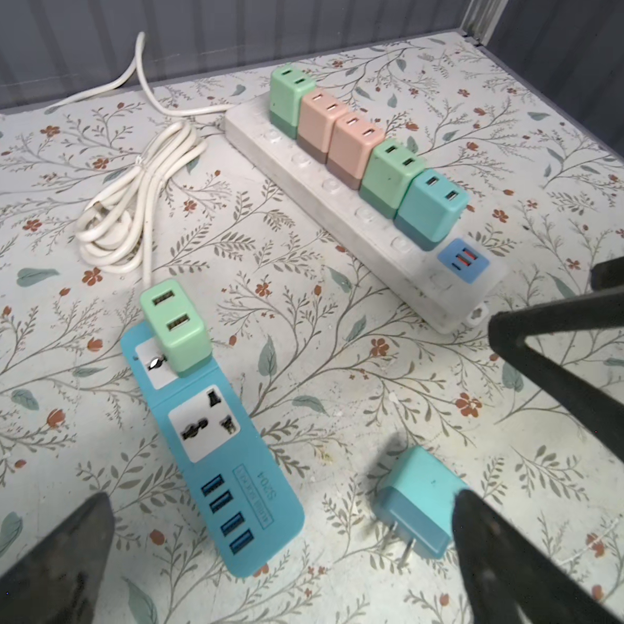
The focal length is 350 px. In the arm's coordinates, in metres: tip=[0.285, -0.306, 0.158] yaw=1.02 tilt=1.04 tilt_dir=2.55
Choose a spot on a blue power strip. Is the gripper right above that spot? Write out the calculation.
Blue power strip: pixel (241, 489)
Going straight down, the gripper lands at: (264, 533)
Error right in the image ≈ -0.014 m
Error up in the image ≈ 0.021 m
Image right, in the arm's axes = (cos(yaw), sin(yaw)) = (cos(1.02), sin(1.02)) = (0.523, 0.852)
Image up, in the arm's axes = (-sin(yaw), cos(yaw)) = (-0.852, 0.523)
Move = error right * image right + error up * image up = -0.014 * (0.523, 0.852) + 0.021 * (-0.852, 0.523) = (-0.025, -0.001) m
Goal = tip + move = (0.285, -0.306) + (-0.025, -0.001) = (0.260, -0.307) m
Distance to move = sqrt((-0.025)^2 + (-0.001)^2) = 0.025 m
Lined up (within 0.02 m)? 0.025 >= 0.02, so no
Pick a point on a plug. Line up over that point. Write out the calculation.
Plug: pixel (174, 321)
Going straight down, the gripper lands at: (264, 533)
Error right in the image ≈ -0.054 m
Error up in the image ≈ 0.094 m
Image right, in the arm's axes = (cos(yaw), sin(yaw)) = (cos(1.02), sin(1.02)) = (0.523, 0.852)
Image up, in the arm's axes = (-sin(yaw), cos(yaw)) = (-0.852, 0.523)
Move = error right * image right + error up * image up = -0.054 * (0.523, 0.852) + 0.094 * (-0.852, 0.523) = (-0.108, 0.003) m
Goal = tip + move = (0.285, -0.306) + (-0.108, 0.003) = (0.177, -0.303) m
Distance to move = sqrt((-0.108)^2 + 0.003^2) = 0.108 m
Lined up to begin with (within 0.02 m)? 0.108 >= 0.02, so no
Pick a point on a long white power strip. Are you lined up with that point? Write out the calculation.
Long white power strip: pixel (443, 291)
Going straight down, the gripper lands at: (264, 533)
Error right in the image ≈ 0.138 m
Error up in the image ≈ 0.153 m
Image right, in the arm's axes = (cos(yaw), sin(yaw)) = (cos(1.02), sin(1.02)) = (0.523, 0.852)
Image up, in the arm's axes = (-sin(yaw), cos(yaw)) = (-0.852, 0.523)
Move = error right * image right + error up * image up = 0.138 * (0.523, 0.852) + 0.153 * (-0.852, 0.523) = (-0.058, 0.198) m
Goal = tip + move = (0.285, -0.306) + (-0.058, 0.198) = (0.227, -0.108) m
Distance to move = sqrt((-0.058)^2 + 0.198^2) = 0.206 m
Lined up (within 0.02 m)? 0.206 >= 0.02, so no
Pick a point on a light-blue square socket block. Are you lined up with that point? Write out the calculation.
Light-blue square socket block: pixel (415, 500)
Going straight down, the gripper lands at: (264, 533)
Error right in the image ≈ 0.088 m
Error up in the image ≈ 0.015 m
Image right, in the arm's axes = (cos(yaw), sin(yaw)) = (cos(1.02), sin(1.02)) = (0.523, 0.852)
Image up, in the arm's axes = (-sin(yaw), cos(yaw)) = (-0.852, 0.523)
Move = error right * image right + error up * image up = 0.088 * (0.523, 0.852) + 0.015 * (-0.852, 0.523) = (0.033, 0.083) m
Goal = tip + move = (0.285, -0.306) + (0.033, 0.083) = (0.318, -0.223) m
Distance to move = sqrt(0.033^2 + 0.083^2) = 0.089 m
Lined up (within 0.02 m)? 0.089 >= 0.02, so no
